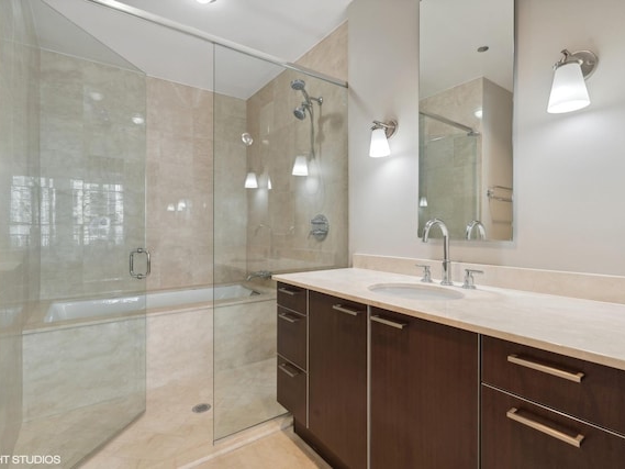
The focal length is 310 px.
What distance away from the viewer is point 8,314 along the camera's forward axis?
1392mm

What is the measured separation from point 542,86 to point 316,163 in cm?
130

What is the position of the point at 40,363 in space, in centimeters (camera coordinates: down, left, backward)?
(67, 141, -166)

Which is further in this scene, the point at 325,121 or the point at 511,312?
the point at 325,121

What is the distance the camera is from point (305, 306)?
1.65m

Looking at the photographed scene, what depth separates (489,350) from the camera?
87 centimetres

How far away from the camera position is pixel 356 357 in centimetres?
133

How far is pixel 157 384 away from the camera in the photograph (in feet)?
7.69

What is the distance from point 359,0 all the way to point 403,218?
1557 mm

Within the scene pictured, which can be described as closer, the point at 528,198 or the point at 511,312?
the point at 511,312

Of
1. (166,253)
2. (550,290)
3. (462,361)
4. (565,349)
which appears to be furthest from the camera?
(166,253)

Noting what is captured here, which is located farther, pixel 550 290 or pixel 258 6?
pixel 258 6

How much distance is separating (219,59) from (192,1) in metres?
0.67

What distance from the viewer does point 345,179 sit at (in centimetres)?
232

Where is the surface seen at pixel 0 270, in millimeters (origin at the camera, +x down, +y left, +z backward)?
(146, 1253, -1293)

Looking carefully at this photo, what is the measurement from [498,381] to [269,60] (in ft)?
6.74

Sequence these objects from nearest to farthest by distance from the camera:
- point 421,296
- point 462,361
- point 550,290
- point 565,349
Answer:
point 565,349 → point 462,361 → point 550,290 → point 421,296

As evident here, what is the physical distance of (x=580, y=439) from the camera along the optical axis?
692 millimetres

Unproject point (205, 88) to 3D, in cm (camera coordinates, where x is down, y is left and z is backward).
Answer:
(-162, 118, -350)

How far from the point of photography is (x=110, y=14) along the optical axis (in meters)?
2.08

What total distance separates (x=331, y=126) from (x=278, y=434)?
2.03 m

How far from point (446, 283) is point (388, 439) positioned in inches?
29.7

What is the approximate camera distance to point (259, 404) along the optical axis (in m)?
1.95
